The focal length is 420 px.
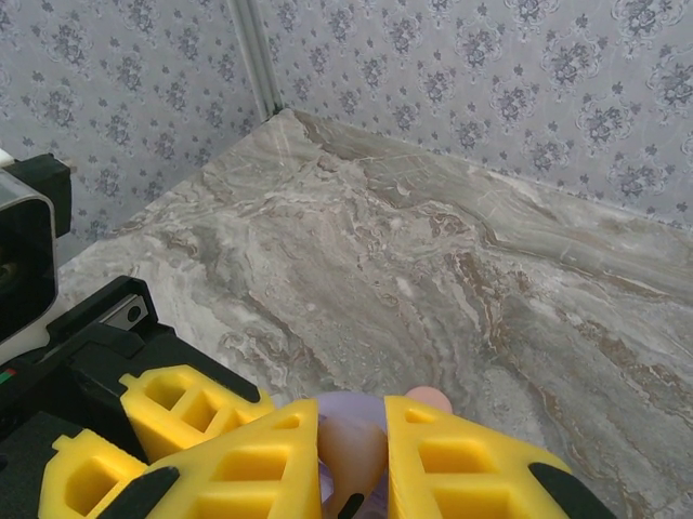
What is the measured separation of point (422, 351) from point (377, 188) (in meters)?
0.28

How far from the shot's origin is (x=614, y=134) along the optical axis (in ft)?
1.68

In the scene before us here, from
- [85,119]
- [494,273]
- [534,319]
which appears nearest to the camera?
[534,319]

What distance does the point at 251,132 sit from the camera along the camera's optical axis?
78.3 cm

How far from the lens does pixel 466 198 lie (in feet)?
1.97

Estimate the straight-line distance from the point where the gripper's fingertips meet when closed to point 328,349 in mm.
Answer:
375

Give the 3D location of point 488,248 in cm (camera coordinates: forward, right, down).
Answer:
(53.2, 17.7, -1.4)

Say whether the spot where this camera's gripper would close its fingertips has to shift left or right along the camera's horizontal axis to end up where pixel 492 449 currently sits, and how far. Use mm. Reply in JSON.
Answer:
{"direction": "right", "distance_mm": 22}

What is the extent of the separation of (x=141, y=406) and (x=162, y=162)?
0.70 metres

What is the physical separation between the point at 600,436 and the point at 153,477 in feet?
1.38

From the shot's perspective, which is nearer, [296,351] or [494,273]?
[296,351]

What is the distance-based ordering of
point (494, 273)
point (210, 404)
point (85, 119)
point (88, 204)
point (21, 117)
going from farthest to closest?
point (88, 204)
point (85, 119)
point (21, 117)
point (494, 273)
point (210, 404)

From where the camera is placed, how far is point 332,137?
29.24 inches

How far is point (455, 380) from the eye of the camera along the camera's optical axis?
16.67 inches

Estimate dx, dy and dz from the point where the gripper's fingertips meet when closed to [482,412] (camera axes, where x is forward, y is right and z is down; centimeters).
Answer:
(30.6, 12.6, 11.0)

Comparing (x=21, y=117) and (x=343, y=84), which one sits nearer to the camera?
(x=21, y=117)

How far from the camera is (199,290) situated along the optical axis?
21.27 inches

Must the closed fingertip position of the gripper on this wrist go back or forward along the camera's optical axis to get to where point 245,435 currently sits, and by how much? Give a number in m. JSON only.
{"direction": "back", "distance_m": 0.019}

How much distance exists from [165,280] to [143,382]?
47.5 centimetres

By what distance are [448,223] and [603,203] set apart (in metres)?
0.21

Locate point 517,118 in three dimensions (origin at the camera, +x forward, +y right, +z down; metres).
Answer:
(0.576, 0.231, -0.193)

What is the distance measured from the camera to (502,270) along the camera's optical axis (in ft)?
1.66

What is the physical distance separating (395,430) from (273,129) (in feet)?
2.54

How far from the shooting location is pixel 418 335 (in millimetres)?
461

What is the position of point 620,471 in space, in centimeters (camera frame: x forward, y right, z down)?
(35.3, 22.9, 18.0)

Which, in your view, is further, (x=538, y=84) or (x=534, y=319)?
(x=538, y=84)

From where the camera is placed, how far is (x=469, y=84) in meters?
0.59
